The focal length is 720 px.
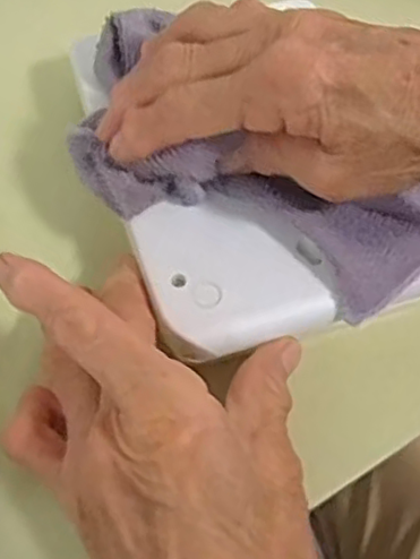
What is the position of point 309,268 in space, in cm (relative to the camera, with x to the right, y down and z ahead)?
(4.0, -0.5, 29.1)

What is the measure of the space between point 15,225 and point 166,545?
0.17 meters

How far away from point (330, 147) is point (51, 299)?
4.29 inches

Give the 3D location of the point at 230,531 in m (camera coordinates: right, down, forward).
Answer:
(0.006, 0.073, 0.224)

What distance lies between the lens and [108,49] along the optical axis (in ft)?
1.07

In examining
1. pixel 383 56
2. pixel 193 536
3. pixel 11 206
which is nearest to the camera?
pixel 193 536

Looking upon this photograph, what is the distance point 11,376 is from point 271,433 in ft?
0.36

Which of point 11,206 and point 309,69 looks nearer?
point 309,69

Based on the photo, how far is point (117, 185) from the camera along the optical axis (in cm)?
29.0

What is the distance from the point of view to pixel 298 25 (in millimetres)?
252

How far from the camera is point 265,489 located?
238 mm

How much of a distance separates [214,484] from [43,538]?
82mm

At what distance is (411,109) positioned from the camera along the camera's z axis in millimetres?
243

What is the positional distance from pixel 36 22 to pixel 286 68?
0.22 meters

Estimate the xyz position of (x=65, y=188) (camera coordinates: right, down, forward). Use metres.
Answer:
(-0.069, -0.044, 0.342)

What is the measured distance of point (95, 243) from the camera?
1.069ft

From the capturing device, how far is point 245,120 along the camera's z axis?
25.4cm

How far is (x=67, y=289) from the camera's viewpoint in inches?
9.63

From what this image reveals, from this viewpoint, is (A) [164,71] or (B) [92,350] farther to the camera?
(A) [164,71]

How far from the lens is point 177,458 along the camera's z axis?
0.721 ft

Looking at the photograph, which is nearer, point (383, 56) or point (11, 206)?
point (383, 56)

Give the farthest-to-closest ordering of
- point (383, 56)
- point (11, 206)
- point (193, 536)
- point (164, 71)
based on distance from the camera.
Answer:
point (11, 206), point (164, 71), point (383, 56), point (193, 536)

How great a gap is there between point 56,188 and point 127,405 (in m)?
0.15
